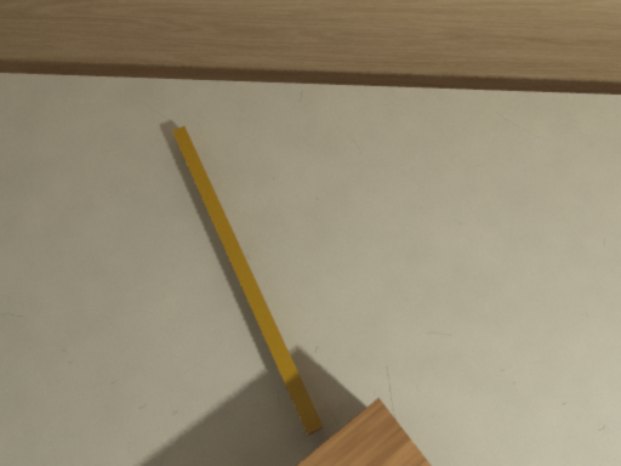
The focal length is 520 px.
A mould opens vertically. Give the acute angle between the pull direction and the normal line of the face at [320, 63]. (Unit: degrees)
90°.

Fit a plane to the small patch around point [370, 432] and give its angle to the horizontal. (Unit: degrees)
0°.

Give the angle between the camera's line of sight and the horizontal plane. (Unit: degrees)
66°.

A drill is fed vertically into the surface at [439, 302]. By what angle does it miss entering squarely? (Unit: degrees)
0°.

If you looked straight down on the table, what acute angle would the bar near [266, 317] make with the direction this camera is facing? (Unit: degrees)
26°.

